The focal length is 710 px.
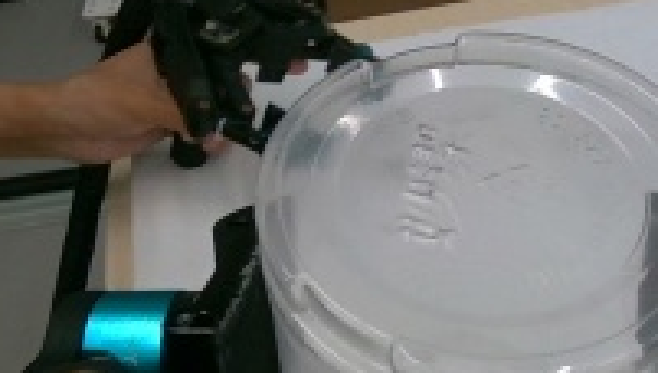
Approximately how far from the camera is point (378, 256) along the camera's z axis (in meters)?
0.077

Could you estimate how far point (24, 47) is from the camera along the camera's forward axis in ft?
7.110

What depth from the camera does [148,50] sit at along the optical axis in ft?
1.399

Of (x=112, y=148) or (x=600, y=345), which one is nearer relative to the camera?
(x=600, y=345)

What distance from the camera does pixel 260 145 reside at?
1.227 ft

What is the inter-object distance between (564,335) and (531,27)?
572 millimetres

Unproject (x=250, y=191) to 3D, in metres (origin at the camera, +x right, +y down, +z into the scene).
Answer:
(-0.048, 0.004, 0.457)

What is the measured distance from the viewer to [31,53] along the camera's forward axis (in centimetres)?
213.7

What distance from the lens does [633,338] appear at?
0.068m

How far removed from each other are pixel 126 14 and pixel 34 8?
216.2 cm

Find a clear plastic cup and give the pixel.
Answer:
(486, 233)

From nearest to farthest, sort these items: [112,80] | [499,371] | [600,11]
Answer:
[499,371]
[112,80]
[600,11]

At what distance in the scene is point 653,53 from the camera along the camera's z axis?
1.791 feet

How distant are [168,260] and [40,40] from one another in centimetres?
198.8

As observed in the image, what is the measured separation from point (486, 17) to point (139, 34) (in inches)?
12.75

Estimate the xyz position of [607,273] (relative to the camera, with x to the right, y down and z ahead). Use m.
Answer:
(0.029, 0.009, 0.073)

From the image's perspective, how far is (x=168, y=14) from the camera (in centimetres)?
40.6

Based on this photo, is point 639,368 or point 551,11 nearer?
point 639,368
